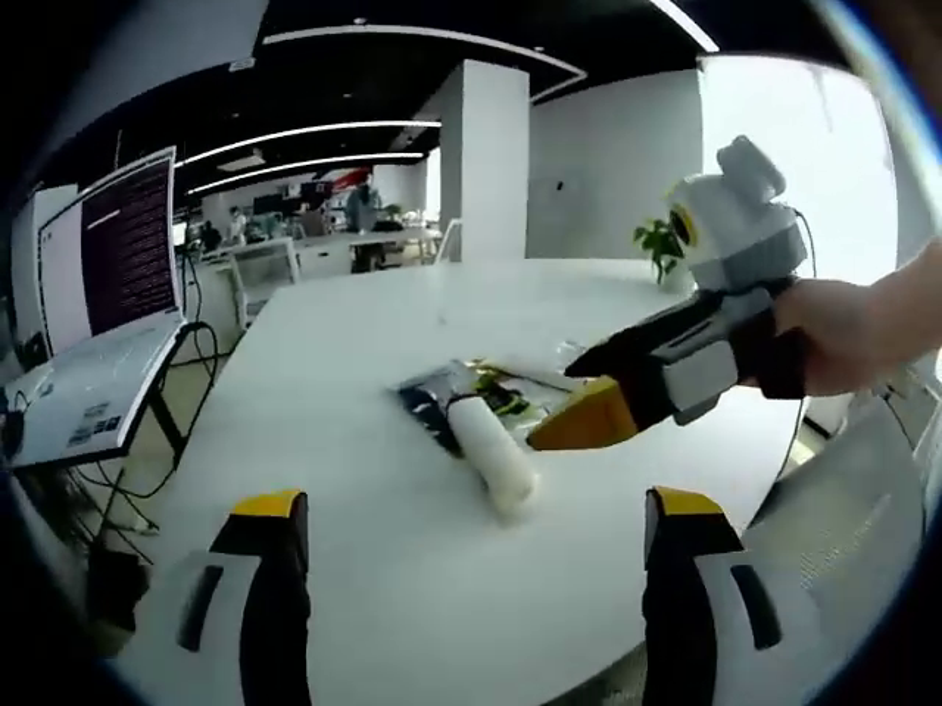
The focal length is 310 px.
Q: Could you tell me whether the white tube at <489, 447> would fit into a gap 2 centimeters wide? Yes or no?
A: No.
